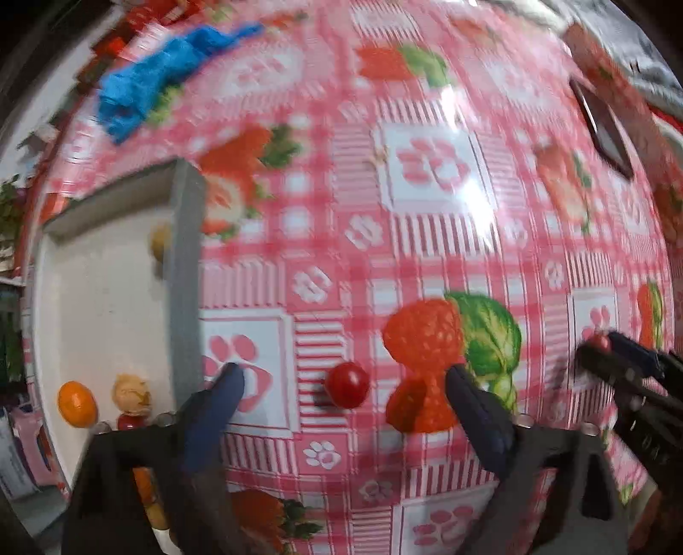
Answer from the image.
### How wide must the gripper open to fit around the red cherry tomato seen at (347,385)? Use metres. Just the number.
0.021

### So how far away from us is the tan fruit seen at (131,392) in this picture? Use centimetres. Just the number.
11.3

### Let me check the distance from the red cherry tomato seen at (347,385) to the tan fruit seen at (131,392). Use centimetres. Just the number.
13.3

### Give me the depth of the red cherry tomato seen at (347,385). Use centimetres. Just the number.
11.4

